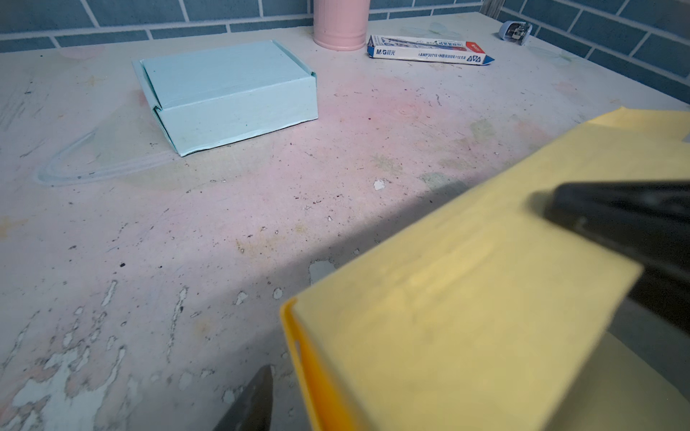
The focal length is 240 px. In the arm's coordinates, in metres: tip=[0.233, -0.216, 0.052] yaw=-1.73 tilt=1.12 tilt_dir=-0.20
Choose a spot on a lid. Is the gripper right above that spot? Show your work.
Lid: pixel (199, 75)
Where the gripper would land: (325, 392)
Offset right in the image ~ -0.130 m
Offset up in the image ~ 0.246 m
Image right, in the arm's axes = (cos(yaw), sin(yaw)) = (cos(-1.73), sin(-1.73)) = (-0.159, -0.987)
Image up, in the arm's axes = (-sin(yaw), cos(yaw)) = (0.987, -0.159)
Move = offset right * image right + offset up * image up = -0.130 * (-0.159, -0.987) + 0.246 * (0.987, -0.159) = (0.263, 0.089) m
Goal = tip + move = (0.233, -0.216) + (0.263, 0.089) = (0.496, -0.127) m
Distance to move = sqrt(0.263**2 + 0.089**2) = 0.278 m
Lined up (within 0.02 m)? 0.278 >= 0.02, so no
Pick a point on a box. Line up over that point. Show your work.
Box: pixel (226, 94)
Where the gripper would land: (325, 392)
Offset right in the image ~ -0.097 m
Offset up in the image ~ 0.213 m
Image right, in the arm's axes = (cos(yaw), sin(yaw)) = (cos(-1.73), sin(-1.73)) = (-0.159, -0.987)
Image up, in the arm's axes = (-sin(yaw), cos(yaw)) = (0.987, -0.159)
Move = offset right * image right + offset up * image up = -0.097 * (-0.159, -0.987) + 0.213 * (0.987, -0.159) = (0.226, 0.062) m
Goal = tip + move = (0.233, -0.216) + (0.226, 0.062) = (0.459, -0.154) m
Distance to move = sqrt(0.226**2 + 0.062**2) = 0.234 m
Lined up before the move (within 0.02 m)? 0.234 >= 0.02, so no
